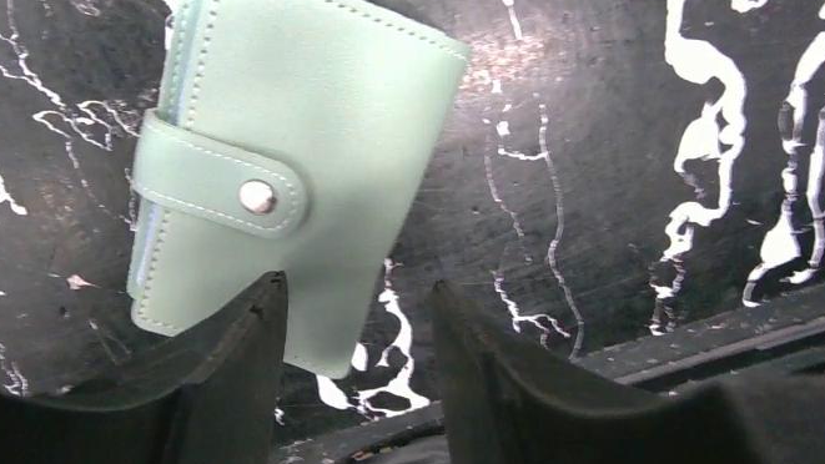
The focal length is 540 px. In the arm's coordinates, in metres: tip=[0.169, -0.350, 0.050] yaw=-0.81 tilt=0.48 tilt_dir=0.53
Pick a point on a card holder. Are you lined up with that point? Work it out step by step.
Card holder: pixel (291, 131)
Where the gripper would land: (353, 276)
Gap right in the image ≈ -0.016 m
Gap up in the image ≈ 0.043 m
Image right, in the arm's axes = (cos(yaw), sin(yaw)) = (cos(-0.81), sin(-0.81)) = (0.689, -0.724)
Image up, in the arm's axes = (-sin(yaw), cos(yaw)) = (0.724, 0.689)
Move = gap right · image right + gap up · image up = -0.016 · (0.689, -0.724) + 0.043 · (0.724, 0.689) = (0.020, 0.041) m
Target = tip + move = (0.169, -0.350) + (0.020, 0.041) = (0.189, -0.309) m
Length of the move = √(0.020² + 0.041²) = 0.046 m
Lined up (within 0.02 m)? 0.046 ≥ 0.02, so no
